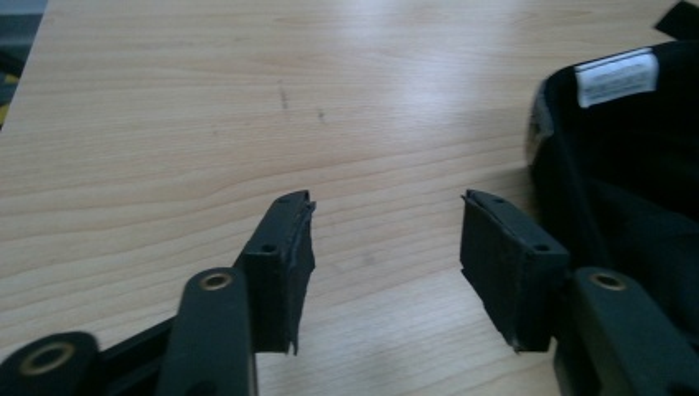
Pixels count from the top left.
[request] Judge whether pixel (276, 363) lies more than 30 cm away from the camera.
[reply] No
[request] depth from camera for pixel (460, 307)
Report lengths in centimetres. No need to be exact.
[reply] 16 cm
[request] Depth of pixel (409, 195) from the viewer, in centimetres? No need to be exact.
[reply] 19 cm
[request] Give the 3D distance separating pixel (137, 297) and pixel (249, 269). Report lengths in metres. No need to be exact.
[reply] 0.10 m
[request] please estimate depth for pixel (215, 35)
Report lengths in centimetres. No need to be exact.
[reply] 26 cm
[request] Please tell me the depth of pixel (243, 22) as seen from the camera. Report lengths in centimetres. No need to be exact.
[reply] 28 cm
